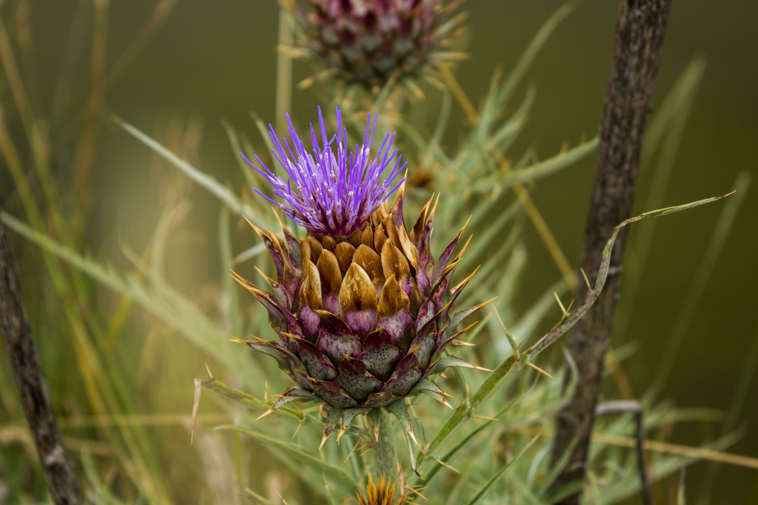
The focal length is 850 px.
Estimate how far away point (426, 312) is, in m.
0.209
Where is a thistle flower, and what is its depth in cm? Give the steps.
Location: (356, 291)
Edge pixels: (320, 115), (414, 467)
Span in the image = sqrt((414 - 320)^2 + (467 - 115)^2) = 364 px
True span: about 8.9 cm
Distance from the camera = focal length * true span / span in the image = 850 * 8.9 / 364 = 20.8 cm
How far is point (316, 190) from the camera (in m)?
0.208
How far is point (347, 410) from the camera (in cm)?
20.9
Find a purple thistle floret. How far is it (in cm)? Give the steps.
Location: (332, 178)
Edge pixels: (253, 189), (403, 178)
Span in the image = sqrt((403 - 253)^2 + (189 - 178)^2) = 150 px
True span: about 3.7 cm
Distance from the camera = focal length * true span / span in the image = 850 * 3.7 / 150 = 21.0 cm
